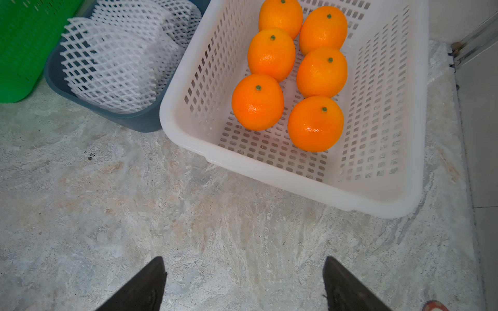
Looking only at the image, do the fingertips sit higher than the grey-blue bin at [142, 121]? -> no
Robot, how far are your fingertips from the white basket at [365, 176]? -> 20.3 cm
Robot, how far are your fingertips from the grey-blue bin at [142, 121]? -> 22.0 cm
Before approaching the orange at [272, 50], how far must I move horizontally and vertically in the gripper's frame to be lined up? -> 4.3 cm right, 11.4 cm up
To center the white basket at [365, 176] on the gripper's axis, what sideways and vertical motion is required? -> 15.5 cm right, 2.3 cm down
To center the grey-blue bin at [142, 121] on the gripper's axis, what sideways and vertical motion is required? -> 13.4 cm left, 3.1 cm up
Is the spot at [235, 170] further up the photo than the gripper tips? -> yes
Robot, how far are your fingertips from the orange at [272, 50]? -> 26.6 cm
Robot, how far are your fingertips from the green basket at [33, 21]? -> 44.8 cm
